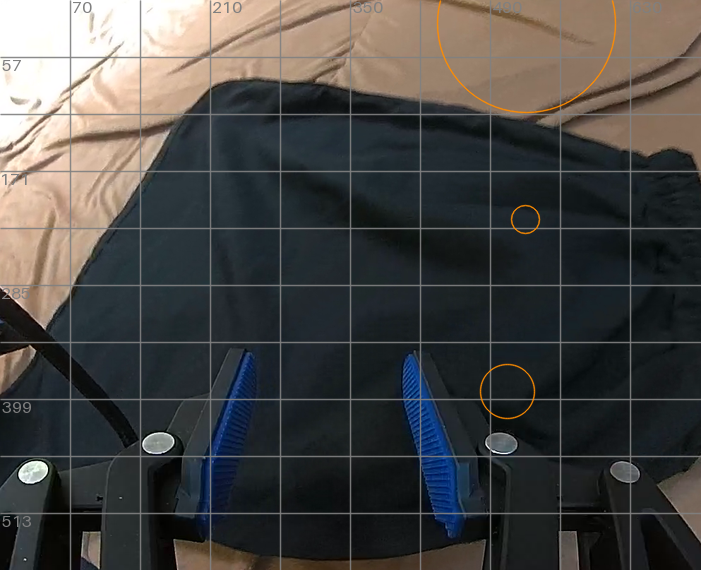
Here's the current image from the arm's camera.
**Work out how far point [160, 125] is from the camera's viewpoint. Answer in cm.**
roughly 34.5 centimetres

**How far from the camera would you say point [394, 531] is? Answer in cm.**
roughly 15.9 centimetres

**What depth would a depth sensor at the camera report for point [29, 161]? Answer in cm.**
roughly 40.2 centimetres

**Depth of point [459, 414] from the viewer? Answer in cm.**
roughly 8.7 centimetres

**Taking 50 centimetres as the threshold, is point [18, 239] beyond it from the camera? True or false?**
false

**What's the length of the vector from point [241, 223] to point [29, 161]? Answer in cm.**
roughly 36.2 centimetres

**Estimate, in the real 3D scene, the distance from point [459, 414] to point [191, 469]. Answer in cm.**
roughly 5.2 centimetres

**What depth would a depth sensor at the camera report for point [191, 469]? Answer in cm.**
roughly 6.9 centimetres

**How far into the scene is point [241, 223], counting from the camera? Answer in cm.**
roughly 23.6 centimetres

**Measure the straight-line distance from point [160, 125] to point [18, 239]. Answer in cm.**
roughly 17.2 centimetres

